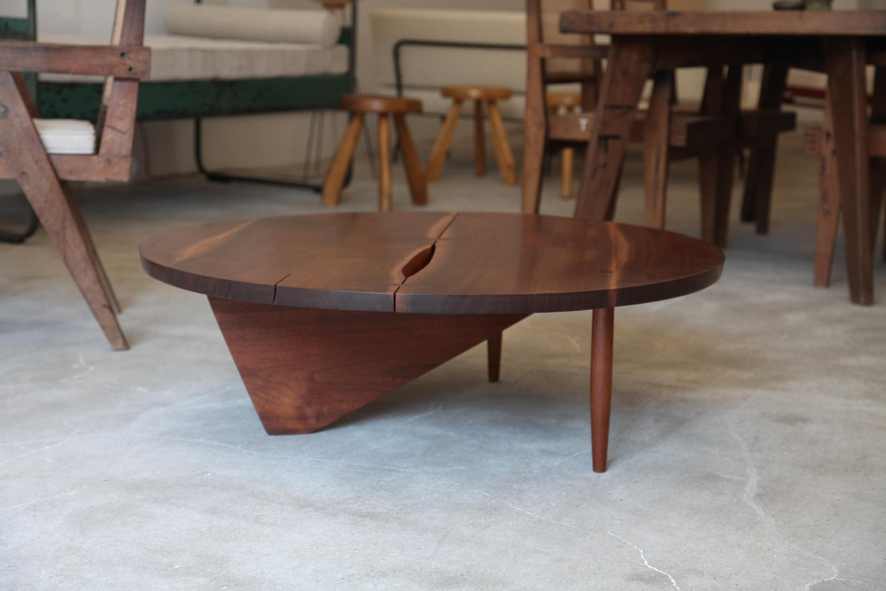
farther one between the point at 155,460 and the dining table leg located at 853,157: the dining table leg located at 853,157
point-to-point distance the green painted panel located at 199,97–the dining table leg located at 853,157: 7.0 feet
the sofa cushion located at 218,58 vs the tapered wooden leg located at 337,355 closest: the tapered wooden leg
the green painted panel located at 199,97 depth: 15.7 feet
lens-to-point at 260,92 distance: 16.7 feet
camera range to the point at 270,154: 22.1 feet
